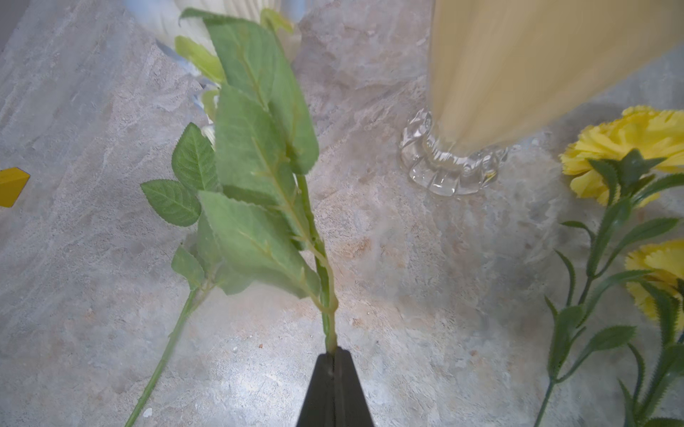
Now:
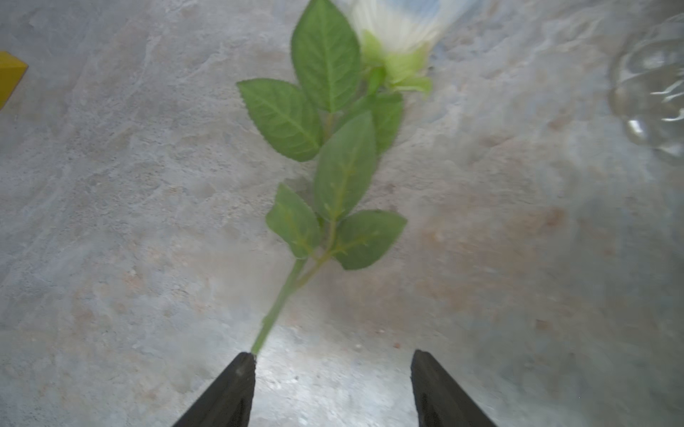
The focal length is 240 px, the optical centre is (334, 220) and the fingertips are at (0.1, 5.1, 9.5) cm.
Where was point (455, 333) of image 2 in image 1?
[299, 333]
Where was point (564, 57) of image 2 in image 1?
[369, 134]
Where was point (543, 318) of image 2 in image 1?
[357, 317]
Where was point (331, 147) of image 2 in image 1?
[203, 215]
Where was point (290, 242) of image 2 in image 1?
[187, 279]
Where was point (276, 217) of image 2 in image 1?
[176, 263]
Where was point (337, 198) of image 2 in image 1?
[212, 247]
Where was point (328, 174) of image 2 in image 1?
[204, 232]
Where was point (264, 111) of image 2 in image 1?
[158, 198]
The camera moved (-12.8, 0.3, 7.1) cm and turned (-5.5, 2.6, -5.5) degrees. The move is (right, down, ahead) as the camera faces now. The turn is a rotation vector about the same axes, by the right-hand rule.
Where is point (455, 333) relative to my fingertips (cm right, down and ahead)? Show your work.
Same point in image 1: (299, 333)
Lens distortion: small
Without the rotation = (299, 333) rotated by (5.5, -2.6, 5.5) degrees = (280, 303)
Disparity in x = 280 - 455 = -175 px
Pixels from centre = 280 - 334 = -54 px
Depth = (focal length * move right - pixels from centre * move ahead) / disparity = (240 * (-12.8) - (-54) * 7.1) / (-175) = (-3072 - (-383.4)) / (-175) = -2688.6 / (-175) = 15.4 cm
Right of the camera ≈ 7.8 cm
Down from the camera ≈ 6.8 cm
From the fingertips = (right, down, depth) - fingertips = (7.8, 6.8, 15.4) - (0.1, 5.1, 9.5) = (7.7, 1.7, 5.9) cm
Would the fingertips close on that exact spot? no
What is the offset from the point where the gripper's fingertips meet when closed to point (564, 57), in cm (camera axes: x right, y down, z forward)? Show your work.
Same point in image 1: (369, 134)
Lens distortion: small
Without the rotation = (369, 134) rotated by (5.5, -2.6, 5.5) degrees = (369, 111)
Disparity in x = 369 - 564 = -195 px
Pixels from centre = 369 - 334 = 35 px
Depth = (focal length * move right - pixels from centre * move ahead) / disparity = (240 * (-12.8) - 35 * 7.1) / (-195) = (-3072 - 248.5) / (-195) = -3320.5 / (-195) = 17.0 cm
Right of the camera ≈ 16.4 cm
Down from the camera ≈ -10.8 cm
From the fingertips = (right, down, depth) - fingertips = (16.4, -10.8, 17.0) - (0.1, 5.1, 9.5) = (16.3, -15.9, 7.5) cm
Would the fingertips close on that exact spot? no
